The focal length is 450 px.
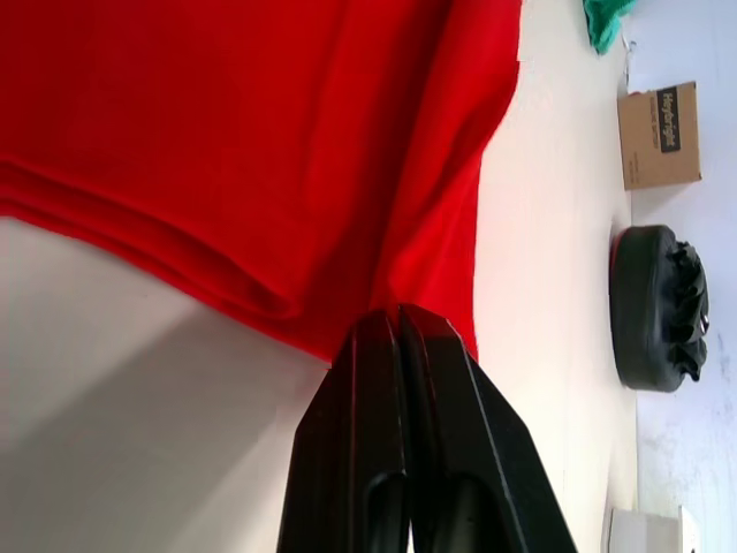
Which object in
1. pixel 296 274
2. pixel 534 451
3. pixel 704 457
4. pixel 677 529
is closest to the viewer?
pixel 534 451

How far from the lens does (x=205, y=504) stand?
0.082 meters

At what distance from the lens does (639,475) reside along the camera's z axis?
23.28 inches

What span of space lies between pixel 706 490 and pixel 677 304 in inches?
10.47

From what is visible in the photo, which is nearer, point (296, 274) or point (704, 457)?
point (296, 274)

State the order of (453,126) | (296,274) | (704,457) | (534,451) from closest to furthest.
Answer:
(534,451) → (296,274) → (453,126) → (704,457)

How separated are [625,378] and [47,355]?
54.1 centimetres

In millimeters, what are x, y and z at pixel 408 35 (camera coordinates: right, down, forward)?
(12, -74, 140)

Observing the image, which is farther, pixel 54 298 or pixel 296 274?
pixel 296 274

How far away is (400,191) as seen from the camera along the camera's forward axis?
122mm

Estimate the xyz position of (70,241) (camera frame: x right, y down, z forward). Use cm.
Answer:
(-4.5, -0.5, 6.7)

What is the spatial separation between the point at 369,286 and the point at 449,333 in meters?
0.035

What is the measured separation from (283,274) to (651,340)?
0.470 metres

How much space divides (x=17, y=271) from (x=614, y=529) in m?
0.484

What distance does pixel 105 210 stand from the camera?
0.234 feet

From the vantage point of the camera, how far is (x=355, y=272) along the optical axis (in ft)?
0.355

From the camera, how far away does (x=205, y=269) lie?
0.274 feet

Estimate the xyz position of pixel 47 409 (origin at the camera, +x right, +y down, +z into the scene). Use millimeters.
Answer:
(-48, 20, 66)

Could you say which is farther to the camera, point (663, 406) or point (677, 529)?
point (663, 406)

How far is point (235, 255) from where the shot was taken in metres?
0.088

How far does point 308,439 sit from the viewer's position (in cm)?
6.3

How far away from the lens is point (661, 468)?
0.586 metres

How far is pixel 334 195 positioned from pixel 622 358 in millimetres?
463
